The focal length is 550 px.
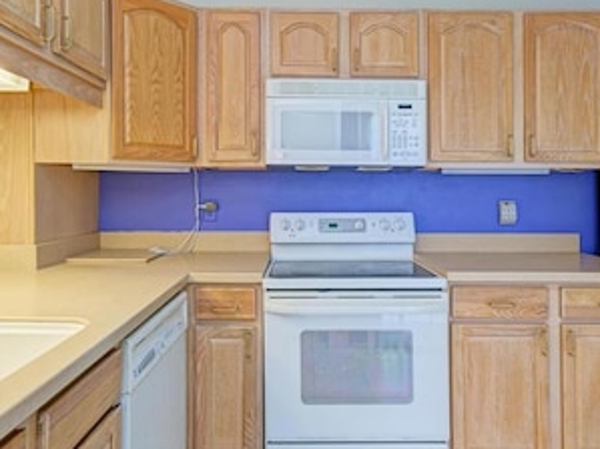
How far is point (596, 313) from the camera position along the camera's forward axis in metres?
2.23

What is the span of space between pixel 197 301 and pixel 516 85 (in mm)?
1708

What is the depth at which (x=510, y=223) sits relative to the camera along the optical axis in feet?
9.26

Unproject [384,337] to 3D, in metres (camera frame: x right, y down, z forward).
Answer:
(0.33, 0.44, 2.18)

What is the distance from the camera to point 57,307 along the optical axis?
4.88ft

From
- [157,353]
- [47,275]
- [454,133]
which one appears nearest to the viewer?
[157,353]

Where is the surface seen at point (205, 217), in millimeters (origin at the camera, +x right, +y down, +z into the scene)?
(-483, -42, 2802)

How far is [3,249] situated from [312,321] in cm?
123

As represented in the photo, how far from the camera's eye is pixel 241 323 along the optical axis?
2.23 metres

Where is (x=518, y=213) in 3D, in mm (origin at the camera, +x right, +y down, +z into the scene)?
(1117, -63, 2823)

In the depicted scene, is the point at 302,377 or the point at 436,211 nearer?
the point at 302,377

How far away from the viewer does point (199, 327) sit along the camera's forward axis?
2221mm

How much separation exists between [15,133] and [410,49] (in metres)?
1.72

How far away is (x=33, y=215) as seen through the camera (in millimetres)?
2161

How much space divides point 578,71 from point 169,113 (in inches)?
73.1

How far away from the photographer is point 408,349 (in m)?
2.18

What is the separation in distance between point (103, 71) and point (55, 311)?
106 centimetres

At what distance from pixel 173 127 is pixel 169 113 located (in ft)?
0.21

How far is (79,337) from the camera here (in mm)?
1215

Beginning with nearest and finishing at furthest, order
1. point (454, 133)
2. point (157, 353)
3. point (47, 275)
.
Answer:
point (157, 353), point (47, 275), point (454, 133)

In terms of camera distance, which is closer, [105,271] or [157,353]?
[157,353]

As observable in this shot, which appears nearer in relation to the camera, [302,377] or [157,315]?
[157,315]

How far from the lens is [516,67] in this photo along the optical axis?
2479 millimetres
